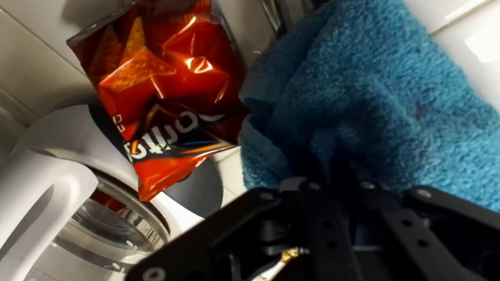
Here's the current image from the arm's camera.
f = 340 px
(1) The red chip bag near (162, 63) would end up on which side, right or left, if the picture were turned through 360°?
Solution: left
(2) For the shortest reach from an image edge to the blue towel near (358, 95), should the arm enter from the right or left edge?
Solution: right
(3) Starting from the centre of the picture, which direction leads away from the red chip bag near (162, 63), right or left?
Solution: right
